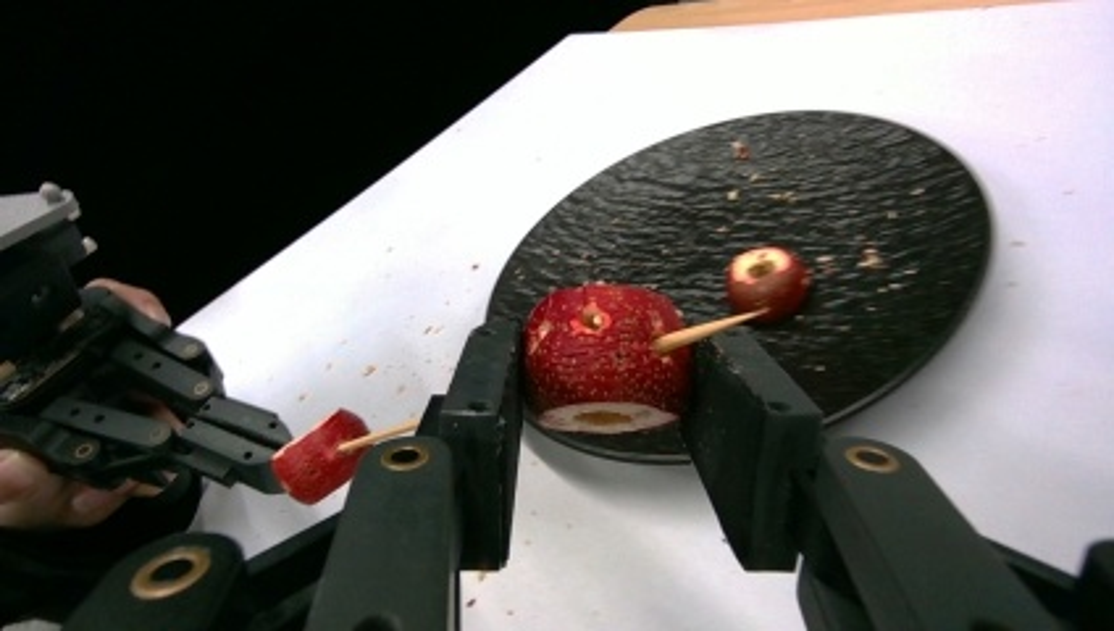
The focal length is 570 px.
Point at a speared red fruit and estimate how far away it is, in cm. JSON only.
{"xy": [605, 387], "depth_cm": 8.7}
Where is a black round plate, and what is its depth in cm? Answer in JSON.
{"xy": [834, 185], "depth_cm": 25.2}
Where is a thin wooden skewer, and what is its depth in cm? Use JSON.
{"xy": [671, 343], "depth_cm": 8.8}
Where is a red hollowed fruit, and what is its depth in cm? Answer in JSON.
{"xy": [311, 466], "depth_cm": 17.1}
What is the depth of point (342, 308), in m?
0.407
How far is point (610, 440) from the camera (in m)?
0.199
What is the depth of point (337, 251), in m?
0.484
